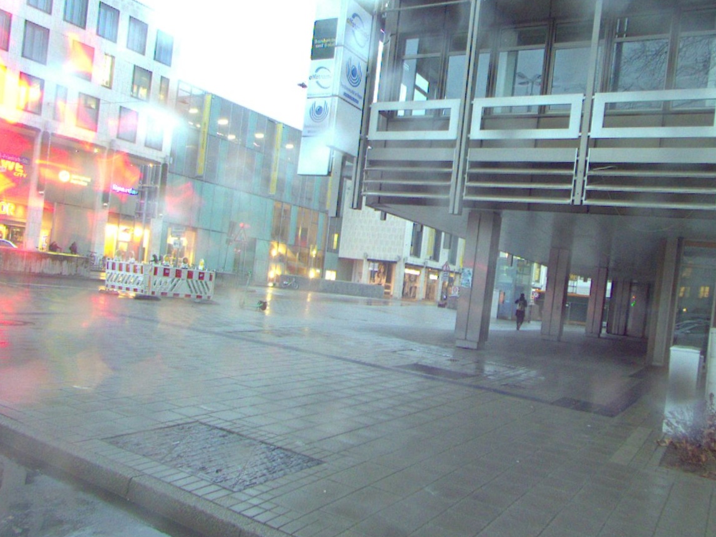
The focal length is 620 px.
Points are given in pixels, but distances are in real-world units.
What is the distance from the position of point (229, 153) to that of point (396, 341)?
5420 cm

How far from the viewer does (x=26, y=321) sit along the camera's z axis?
11648 mm

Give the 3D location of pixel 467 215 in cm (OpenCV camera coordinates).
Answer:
(271, -125, 1499)

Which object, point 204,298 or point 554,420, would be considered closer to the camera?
point 554,420

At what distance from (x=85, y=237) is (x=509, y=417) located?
5235cm

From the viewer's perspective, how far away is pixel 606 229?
1448 cm

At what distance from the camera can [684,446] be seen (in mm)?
5834

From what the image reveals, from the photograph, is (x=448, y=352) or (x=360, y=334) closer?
(x=448, y=352)

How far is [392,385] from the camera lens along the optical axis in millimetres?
8348

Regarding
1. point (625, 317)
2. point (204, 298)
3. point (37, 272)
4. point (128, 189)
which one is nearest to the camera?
point (204, 298)

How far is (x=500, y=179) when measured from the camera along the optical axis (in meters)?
13.5

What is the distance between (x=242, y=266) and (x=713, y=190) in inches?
743

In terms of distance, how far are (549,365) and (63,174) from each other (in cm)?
4484

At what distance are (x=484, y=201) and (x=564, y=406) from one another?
206 inches

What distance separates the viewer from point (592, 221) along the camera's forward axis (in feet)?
44.0

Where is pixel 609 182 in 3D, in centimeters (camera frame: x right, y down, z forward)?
(510, -167, 1223)

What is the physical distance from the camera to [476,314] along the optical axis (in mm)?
13927

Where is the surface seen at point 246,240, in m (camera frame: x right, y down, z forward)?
(-4.50, -1.09, 25.49)

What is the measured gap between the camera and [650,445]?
254 inches

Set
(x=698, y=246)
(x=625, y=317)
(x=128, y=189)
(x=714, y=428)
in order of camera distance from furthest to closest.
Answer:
1. (x=128, y=189)
2. (x=625, y=317)
3. (x=698, y=246)
4. (x=714, y=428)

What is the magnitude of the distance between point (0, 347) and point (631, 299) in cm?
3177

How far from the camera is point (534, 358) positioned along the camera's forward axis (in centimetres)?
1341

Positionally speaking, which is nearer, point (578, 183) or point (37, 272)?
point (578, 183)
